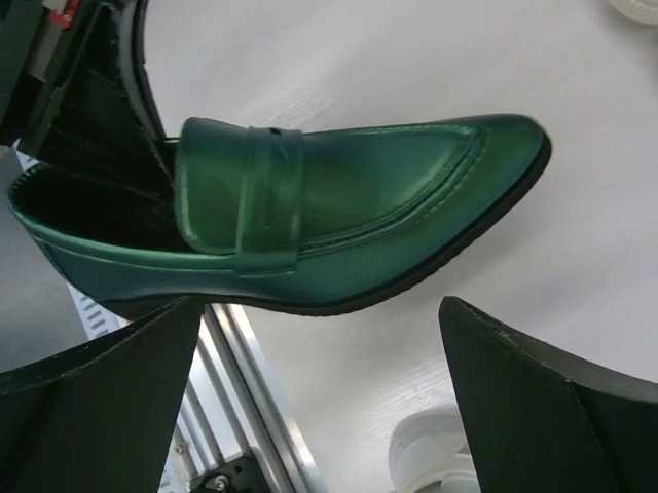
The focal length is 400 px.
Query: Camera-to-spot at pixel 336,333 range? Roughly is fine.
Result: Roughly 37cm from the viewpoint.
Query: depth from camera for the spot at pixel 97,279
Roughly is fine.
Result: I'd say 21cm.
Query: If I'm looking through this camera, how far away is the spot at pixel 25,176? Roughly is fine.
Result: 22cm from the camera.
